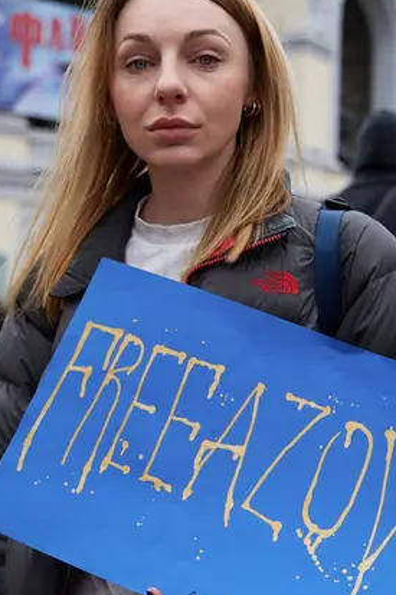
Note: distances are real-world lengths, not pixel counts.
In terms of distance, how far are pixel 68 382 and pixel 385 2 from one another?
80.8 feet

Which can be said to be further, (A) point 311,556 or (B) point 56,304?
(B) point 56,304

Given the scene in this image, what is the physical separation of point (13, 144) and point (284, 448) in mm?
18130

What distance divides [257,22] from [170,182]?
0.84 feet

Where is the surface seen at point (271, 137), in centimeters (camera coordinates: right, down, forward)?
(11, -23, 144)

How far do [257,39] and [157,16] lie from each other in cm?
15

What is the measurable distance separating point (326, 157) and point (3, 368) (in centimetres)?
2088

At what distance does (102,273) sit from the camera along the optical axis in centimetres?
138

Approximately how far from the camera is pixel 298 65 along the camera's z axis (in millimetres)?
21135

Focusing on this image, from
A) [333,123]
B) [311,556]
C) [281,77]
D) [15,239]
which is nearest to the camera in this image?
[311,556]

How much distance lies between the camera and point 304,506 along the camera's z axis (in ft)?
4.06

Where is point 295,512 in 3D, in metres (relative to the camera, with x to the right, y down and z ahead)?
(0.12, 0.27, 1.24)

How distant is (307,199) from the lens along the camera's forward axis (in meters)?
1.47

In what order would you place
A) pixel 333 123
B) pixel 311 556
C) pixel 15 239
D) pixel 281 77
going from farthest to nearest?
1. pixel 333 123
2. pixel 15 239
3. pixel 281 77
4. pixel 311 556

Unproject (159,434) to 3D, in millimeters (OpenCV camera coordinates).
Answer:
(-51, 180, 1306)

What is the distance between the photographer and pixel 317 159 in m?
21.6

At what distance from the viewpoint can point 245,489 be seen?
126cm

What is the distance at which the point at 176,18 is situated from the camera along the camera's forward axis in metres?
1.36

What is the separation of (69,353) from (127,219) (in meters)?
0.24

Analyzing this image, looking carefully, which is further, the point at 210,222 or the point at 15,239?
the point at 15,239

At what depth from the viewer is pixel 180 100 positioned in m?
1.34

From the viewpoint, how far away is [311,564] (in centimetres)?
121
